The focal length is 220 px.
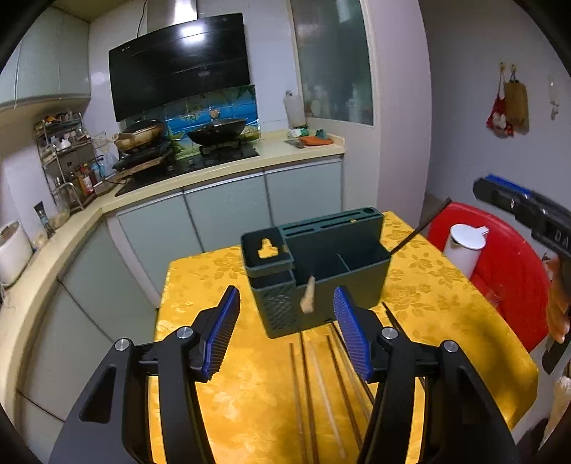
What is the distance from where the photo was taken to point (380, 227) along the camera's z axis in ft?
1.028

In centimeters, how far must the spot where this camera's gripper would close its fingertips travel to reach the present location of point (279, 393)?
22.2

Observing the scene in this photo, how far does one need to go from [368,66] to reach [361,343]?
0.861m

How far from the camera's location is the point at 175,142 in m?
1.191

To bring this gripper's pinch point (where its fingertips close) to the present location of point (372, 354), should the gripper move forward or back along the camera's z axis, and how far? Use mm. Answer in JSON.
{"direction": "back", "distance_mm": 63}

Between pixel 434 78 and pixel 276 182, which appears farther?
pixel 434 78

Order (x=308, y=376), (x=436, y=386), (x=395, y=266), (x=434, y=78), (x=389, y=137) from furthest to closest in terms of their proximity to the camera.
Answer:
(x=434, y=78) > (x=389, y=137) > (x=395, y=266) > (x=308, y=376) > (x=436, y=386)

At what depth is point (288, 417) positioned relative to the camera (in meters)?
0.221

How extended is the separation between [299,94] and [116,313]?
1.615m

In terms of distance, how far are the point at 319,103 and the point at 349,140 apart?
1.220 ft

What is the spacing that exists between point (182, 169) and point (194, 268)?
0.623 metres

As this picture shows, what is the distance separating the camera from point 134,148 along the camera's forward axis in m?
0.842

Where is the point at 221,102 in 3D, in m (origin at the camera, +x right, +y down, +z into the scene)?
(-0.392, -0.834, 1.146)

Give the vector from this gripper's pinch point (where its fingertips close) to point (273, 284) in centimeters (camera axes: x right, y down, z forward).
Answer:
(-1.3, 2.4, 13.6)

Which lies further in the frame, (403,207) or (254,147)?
(254,147)

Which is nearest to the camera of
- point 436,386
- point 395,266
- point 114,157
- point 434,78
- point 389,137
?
point 436,386

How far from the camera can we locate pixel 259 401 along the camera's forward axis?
244 millimetres

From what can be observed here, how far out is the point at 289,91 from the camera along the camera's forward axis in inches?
47.81

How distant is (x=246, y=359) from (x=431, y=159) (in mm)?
2356

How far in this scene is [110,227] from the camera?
0.811m

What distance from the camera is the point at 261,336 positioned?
0.339 meters

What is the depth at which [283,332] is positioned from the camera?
0.330 m

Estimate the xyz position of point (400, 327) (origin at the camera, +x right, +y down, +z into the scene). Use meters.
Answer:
(0.195, 0.151, 0.311)

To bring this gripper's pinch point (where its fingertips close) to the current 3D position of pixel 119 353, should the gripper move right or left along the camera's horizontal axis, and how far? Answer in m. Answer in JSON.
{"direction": "left", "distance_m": 0.061}

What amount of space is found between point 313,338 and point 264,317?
0.310 ft

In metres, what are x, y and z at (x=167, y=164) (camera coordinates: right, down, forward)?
(-0.595, -0.370, 0.963)

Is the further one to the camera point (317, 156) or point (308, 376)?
point (317, 156)
